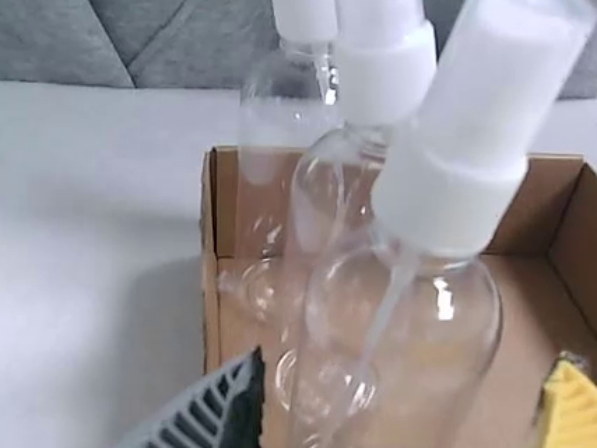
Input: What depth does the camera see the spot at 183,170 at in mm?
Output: 385
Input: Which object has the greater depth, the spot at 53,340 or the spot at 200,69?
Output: spot at 200,69
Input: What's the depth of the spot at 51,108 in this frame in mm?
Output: 431
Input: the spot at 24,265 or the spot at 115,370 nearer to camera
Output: spot at 115,370
